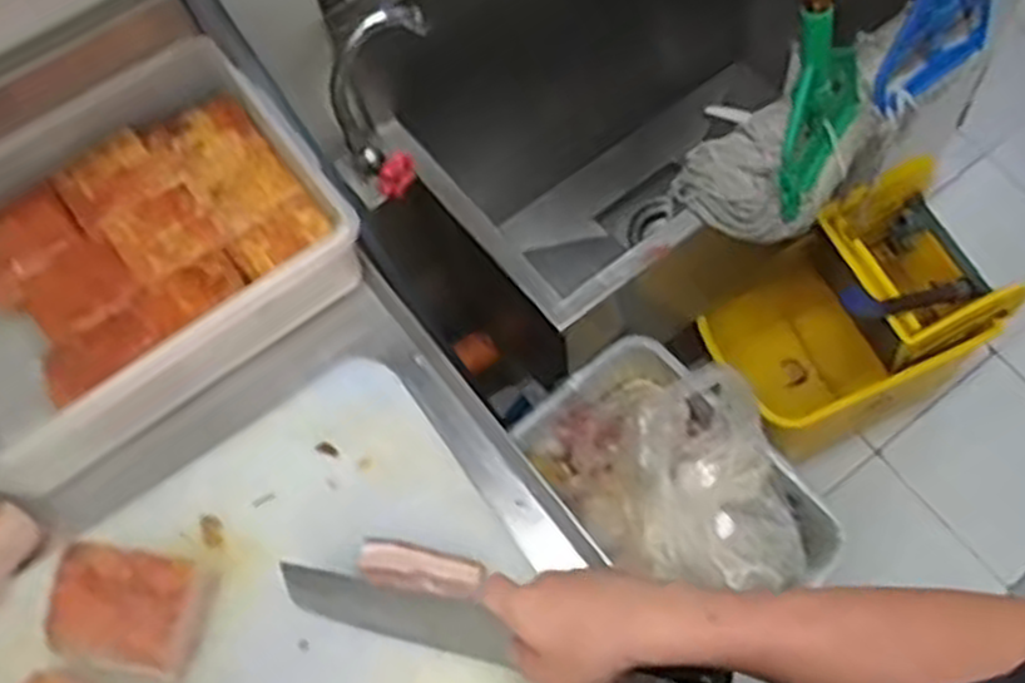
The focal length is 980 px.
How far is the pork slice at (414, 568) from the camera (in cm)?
73.1
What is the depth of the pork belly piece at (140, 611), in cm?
69.9
